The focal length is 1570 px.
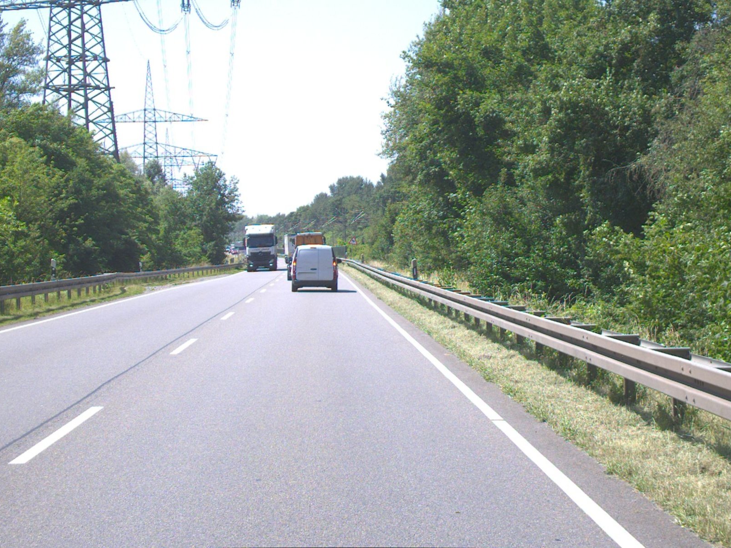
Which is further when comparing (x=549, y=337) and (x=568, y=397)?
(x=549, y=337)

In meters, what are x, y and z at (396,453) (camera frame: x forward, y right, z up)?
(11.71, 0.24, -1.33)

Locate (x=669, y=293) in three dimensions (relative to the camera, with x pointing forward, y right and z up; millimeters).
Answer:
(28843, 5575, -353)

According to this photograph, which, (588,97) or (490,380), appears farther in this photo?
(588,97)

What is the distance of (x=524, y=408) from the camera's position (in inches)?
593

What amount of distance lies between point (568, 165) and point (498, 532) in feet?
98.0

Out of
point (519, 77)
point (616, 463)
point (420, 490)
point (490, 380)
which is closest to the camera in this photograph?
point (420, 490)

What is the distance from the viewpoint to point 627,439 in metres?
12.1

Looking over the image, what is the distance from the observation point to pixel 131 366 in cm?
2012

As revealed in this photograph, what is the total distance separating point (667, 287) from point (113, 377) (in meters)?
15.7

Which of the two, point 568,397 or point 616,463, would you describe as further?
point 568,397

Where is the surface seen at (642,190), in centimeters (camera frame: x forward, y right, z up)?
(3568, 630, 189)

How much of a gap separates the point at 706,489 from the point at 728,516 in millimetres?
860

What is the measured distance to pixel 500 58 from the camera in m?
55.6

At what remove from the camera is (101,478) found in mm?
10276

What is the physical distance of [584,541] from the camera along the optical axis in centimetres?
830

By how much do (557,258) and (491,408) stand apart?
1088 inches

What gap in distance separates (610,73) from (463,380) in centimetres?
2175

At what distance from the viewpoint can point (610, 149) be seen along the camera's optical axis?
3736 cm

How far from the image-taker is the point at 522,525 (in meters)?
8.74

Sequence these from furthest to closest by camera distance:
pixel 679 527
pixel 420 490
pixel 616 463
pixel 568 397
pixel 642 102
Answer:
1. pixel 642 102
2. pixel 568 397
3. pixel 616 463
4. pixel 420 490
5. pixel 679 527

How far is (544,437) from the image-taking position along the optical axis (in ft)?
42.0

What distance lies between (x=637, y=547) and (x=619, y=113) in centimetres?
2874
